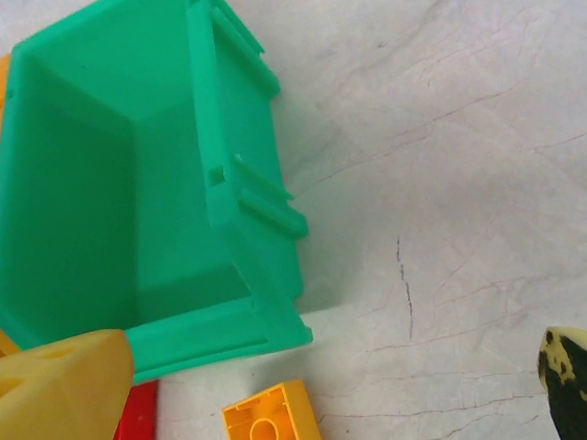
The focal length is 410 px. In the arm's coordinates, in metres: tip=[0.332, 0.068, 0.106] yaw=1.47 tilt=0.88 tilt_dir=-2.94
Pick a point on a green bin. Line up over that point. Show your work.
Green bin: at (243, 215)
Going straight down, the gripper lands at: (409, 352)
Error right in the image: about -0.044 m
Error up in the image: about 0.046 m
Image right, in the arm's axes = (cos(yaw), sin(yaw)) = (cos(1.47), sin(1.47)) = (0.101, 0.995)
Image up, in the arm's axes = (-sin(yaw), cos(yaw)) = (-0.995, 0.101)
Move = error right * image right + error up * image up = -0.044 * (0.101, 0.995) + 0.046 * (-0.995, 0.101) = (-0.050, -0.039) m
New position = tip + move = (0.332, 0.068) + (-0.050, -0.039) = (0.282, 0.029) m
Distance to move = sqrt((-0.050)^2 + (-0.039)^2) = 0.063 m
Already lined up (within 0.02 m)? 0.063 >= 0.02, so no
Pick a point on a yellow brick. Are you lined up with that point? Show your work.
Yellow brick: at (267, 423)
Going straight down, the gripper lands at: (409, 352)
Error right in the image: about -0.056 m
Error up in the image: about -0.028 m
Image right, in the arm's axes = (cos(yaw), sin(yaw)) = (cos(1.47), sin(1.47)) = (0.101, 0.995)
Image up, in the arm's axes = (-sin(yaw), cos(yaw)) = (-0.995, 0.101)
Move = error right * image right + error up * image up = -0.056 * (0.101, 0.995) + (-0.028) * (-0.995, 0.101) = (0.022, -0.059) m
New position = tip + move = (0.332, 0.068) + (0.022, -0.059) = (0.354, 0.009) m
Distance to move = sqrt(0.022^2 + (-0.059)^2) = 0.063 m
Lined up (within 0.02 m)? 0.063 >= 0.02, so no
